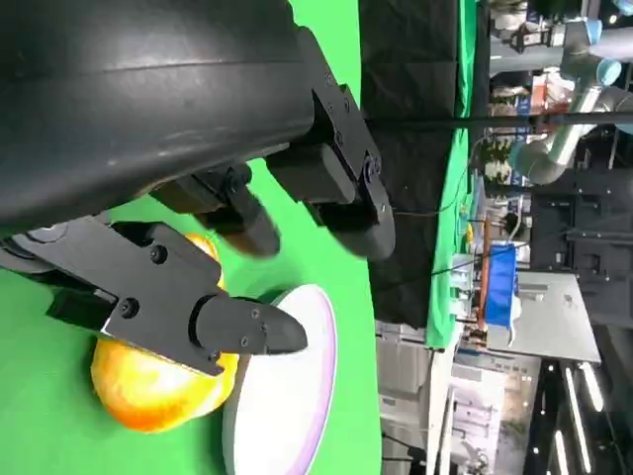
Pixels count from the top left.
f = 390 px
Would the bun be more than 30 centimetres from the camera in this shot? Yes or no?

no

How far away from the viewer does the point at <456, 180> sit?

about 100.8 centimetres

